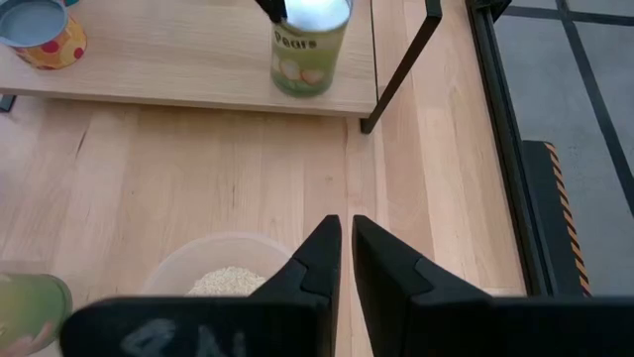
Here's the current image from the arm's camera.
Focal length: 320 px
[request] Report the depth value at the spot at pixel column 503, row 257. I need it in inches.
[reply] 14.0 in
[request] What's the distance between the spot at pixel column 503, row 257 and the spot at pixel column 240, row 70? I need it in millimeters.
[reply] 355 mm
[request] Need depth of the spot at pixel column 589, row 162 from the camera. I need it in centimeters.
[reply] 152.7 cm
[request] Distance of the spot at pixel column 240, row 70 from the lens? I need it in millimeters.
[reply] 341 mm
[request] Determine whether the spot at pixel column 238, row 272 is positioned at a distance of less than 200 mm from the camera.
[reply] no
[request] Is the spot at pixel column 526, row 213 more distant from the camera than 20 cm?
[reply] yes
